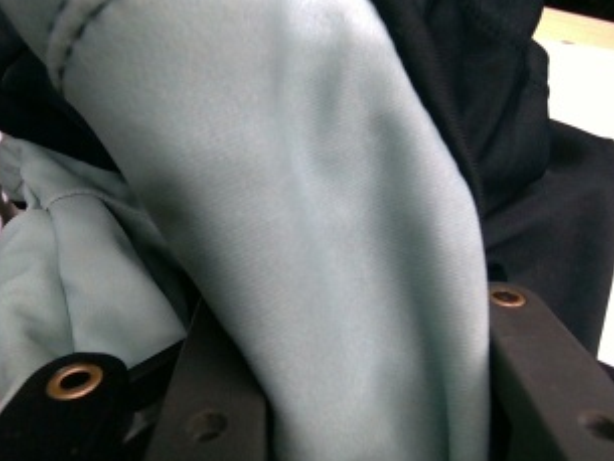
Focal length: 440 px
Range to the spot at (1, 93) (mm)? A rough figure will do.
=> 93mm
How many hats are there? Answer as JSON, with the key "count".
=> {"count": 0}
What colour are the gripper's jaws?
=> The gripper's jaws are black.
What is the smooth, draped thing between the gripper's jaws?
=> It is a piece of fabric, probably part of a garment.
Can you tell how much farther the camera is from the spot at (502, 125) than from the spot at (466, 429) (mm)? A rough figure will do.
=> 42mm
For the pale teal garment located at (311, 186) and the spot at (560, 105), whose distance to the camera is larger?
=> the spot at (560, 105)
